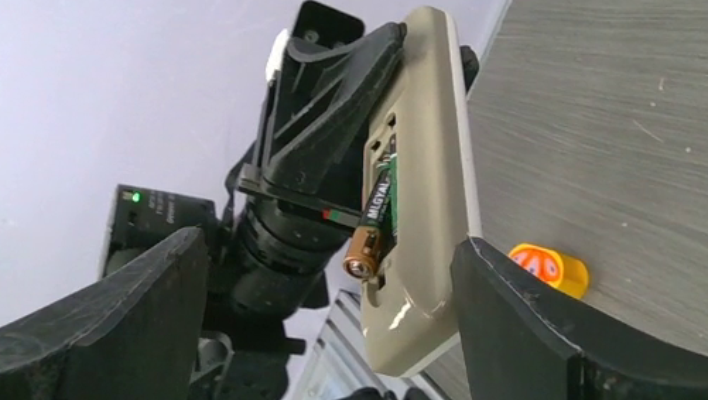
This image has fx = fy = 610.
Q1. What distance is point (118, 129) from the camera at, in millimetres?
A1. 658 mm

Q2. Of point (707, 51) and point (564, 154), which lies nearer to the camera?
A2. Point (707, 51)

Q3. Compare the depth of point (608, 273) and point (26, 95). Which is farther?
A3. Point (26, 95)

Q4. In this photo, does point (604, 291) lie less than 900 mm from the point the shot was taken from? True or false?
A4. True

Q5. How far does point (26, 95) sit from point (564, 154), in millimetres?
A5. 537 mm

